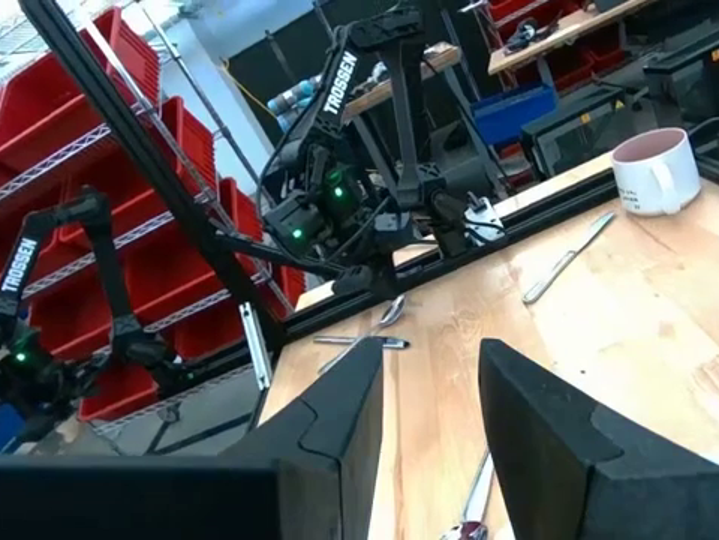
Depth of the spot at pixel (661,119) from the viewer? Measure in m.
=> ~2.395 m
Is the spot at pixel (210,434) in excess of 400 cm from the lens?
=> nope
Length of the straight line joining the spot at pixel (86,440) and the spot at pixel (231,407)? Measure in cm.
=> ~132.0 cm
